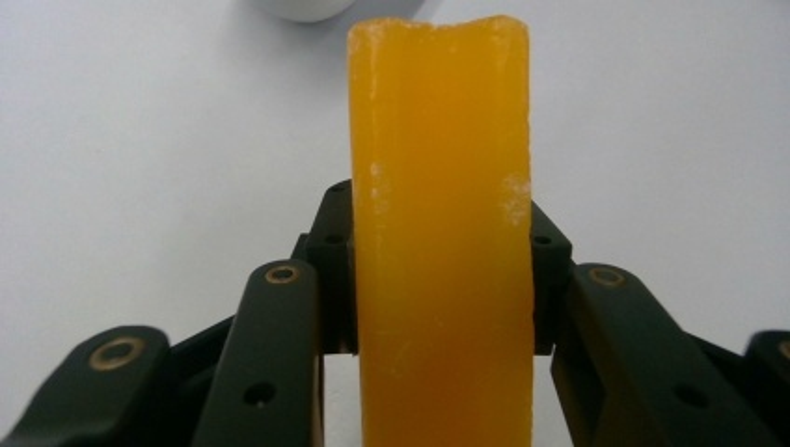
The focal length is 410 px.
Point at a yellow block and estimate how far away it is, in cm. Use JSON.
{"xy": [436, 77], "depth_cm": 7.3}
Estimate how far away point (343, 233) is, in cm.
8.7
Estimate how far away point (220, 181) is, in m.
0.212
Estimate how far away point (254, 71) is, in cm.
22.0
